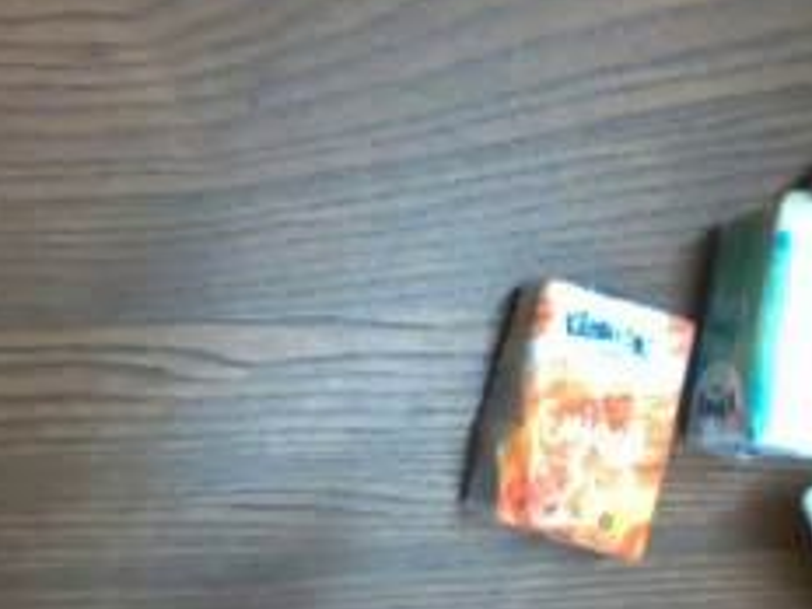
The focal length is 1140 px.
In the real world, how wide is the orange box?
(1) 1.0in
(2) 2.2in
2
